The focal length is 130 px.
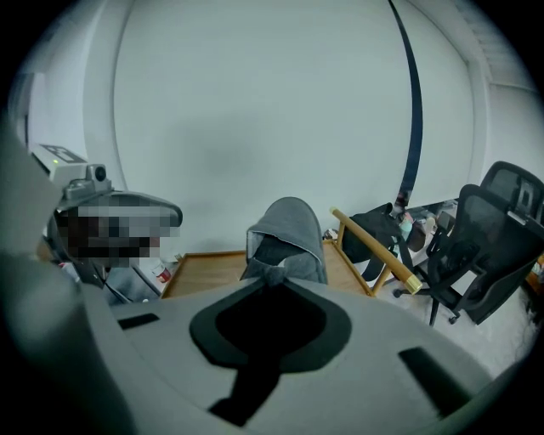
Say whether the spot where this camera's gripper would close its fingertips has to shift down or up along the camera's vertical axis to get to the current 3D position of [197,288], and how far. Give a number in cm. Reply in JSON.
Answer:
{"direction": "down", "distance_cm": 19.7}

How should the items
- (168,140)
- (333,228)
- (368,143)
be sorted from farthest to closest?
(333,228), (368,143), (168,140)

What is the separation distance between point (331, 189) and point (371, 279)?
0.502 m

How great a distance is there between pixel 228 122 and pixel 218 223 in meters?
0.483

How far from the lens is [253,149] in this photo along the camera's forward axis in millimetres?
520

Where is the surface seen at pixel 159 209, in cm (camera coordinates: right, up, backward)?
(-11.0, 0.5, -9.9)

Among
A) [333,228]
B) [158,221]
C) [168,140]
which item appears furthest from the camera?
[333,228]

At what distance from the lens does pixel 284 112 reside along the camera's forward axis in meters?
0.458

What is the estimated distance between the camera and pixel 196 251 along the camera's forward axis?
0.688 metres

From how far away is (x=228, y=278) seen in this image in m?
0.404

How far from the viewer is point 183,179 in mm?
529

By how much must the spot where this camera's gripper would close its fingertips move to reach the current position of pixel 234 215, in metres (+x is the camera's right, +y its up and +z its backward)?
(-0.196, 0.050, -0.529)

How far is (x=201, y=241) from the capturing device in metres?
0.668

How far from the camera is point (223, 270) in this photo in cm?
43.4

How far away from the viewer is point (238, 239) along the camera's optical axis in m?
0.696

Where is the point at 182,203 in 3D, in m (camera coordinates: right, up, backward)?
(-0.466, 0.057, -0.571)

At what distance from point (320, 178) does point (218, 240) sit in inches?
25.14

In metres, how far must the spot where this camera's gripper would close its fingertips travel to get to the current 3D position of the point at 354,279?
0.387

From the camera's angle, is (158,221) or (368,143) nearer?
(158,221)

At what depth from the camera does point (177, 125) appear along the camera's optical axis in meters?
0.416

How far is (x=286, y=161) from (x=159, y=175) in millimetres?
630

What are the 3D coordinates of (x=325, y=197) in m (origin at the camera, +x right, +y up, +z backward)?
(0.278, 0.094, -0.668)

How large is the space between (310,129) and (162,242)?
3.324 feet

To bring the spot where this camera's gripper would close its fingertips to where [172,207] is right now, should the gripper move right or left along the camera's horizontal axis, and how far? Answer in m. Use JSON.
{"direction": "left", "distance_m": 0.099}

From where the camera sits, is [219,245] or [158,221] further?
[219,245]

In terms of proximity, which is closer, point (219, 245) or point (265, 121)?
point (265, 121)

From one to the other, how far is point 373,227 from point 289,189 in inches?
18.30
